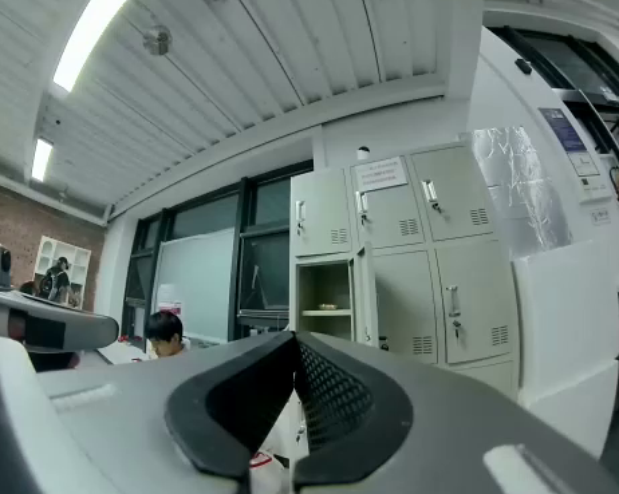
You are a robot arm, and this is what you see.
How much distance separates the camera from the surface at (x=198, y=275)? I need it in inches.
86.6 in.
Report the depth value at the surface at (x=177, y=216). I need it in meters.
2.783 m.
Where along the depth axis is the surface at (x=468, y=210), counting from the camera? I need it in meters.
0.690 m.
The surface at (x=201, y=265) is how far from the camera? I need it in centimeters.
222.2 cm.
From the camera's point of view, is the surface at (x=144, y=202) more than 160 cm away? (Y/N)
Y.
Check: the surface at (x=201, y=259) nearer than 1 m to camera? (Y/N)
N.
